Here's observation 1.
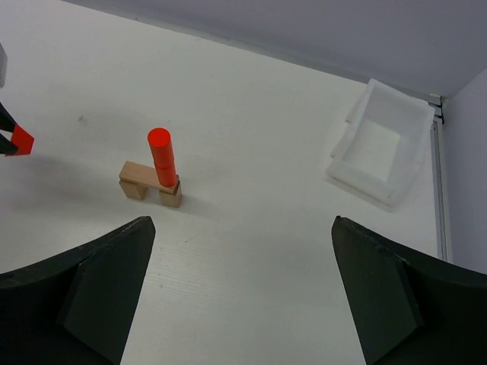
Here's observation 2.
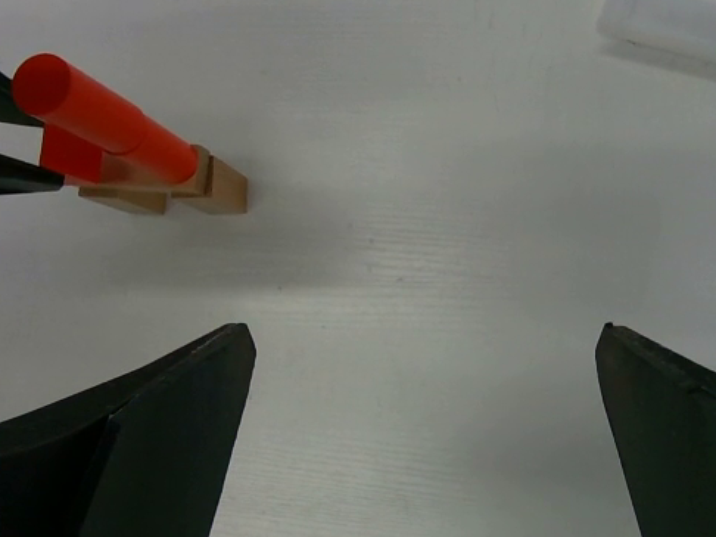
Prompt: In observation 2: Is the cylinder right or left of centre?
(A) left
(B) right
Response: A

